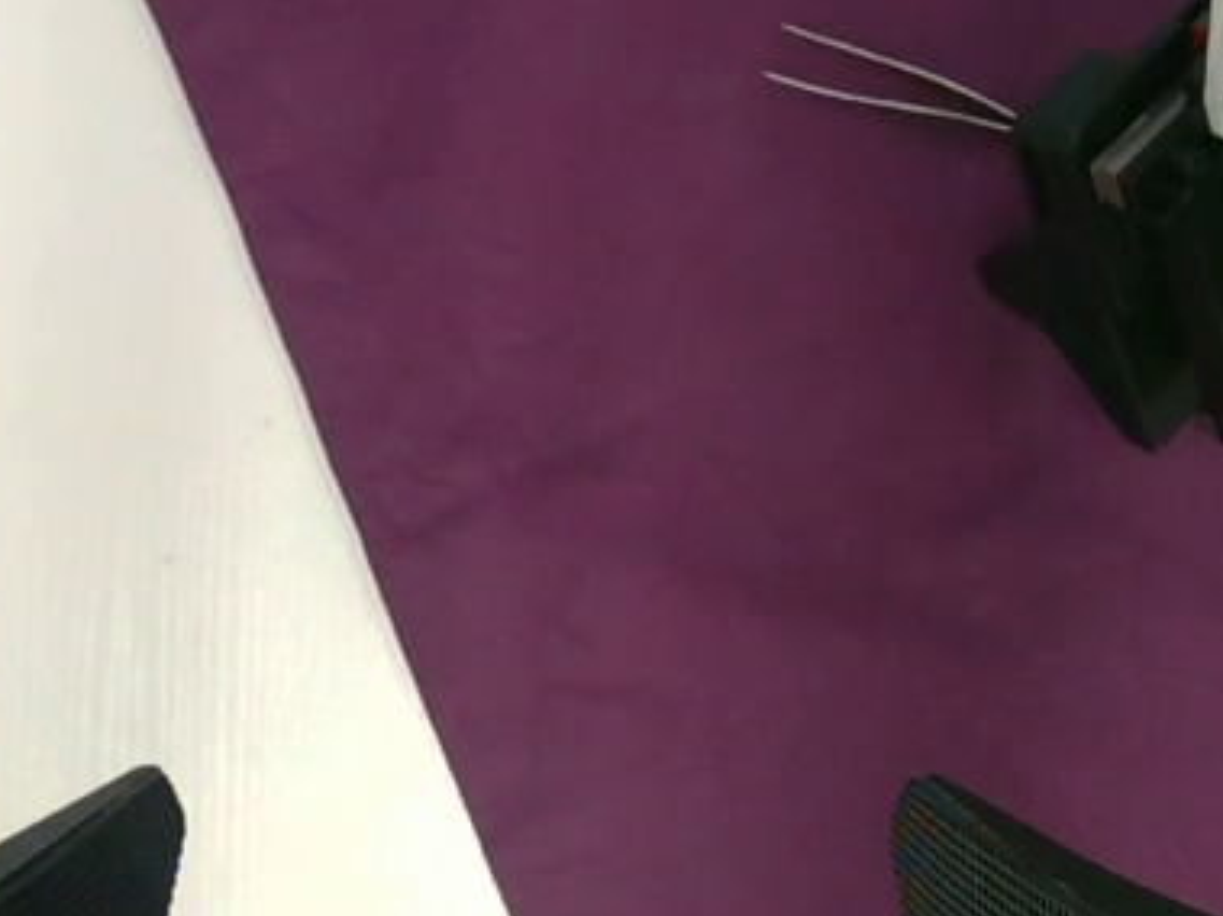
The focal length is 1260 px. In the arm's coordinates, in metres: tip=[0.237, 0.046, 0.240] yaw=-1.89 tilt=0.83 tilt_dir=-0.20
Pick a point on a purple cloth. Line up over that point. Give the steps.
Purple cloth: at (756, 533)
Going straight down, the gripper lands at: (636, 665)
Gap right in the picture ≈ 0.035 m
Gap up in the picture ≈ 0.039 m
Picture right, in the arm's axes = (cos(yaw), sin(yaw)) = (cos(-1.89), sin(-1.89)) = (-0.314, -0.949)
Picture up, in the arm's axes = (-sin(yaw), cos(yaw)) = (0.949, -0.314)
Move = gap right · picture right + gap up · picture up = 0.035 · (-0.314, -0.949) + 0.039 · (0.949, -0.314) = (0.026, -0.045) m
Goal = tip + move = (0.237, 0.046) + (0.026, -0.045) = (0.263, 0.001) m
Distance to move = √(0.026² + (-0.045)²) = 0.052 m
Lined up already (within 0.02 m)? 0.052 ≥ 0.02, so no
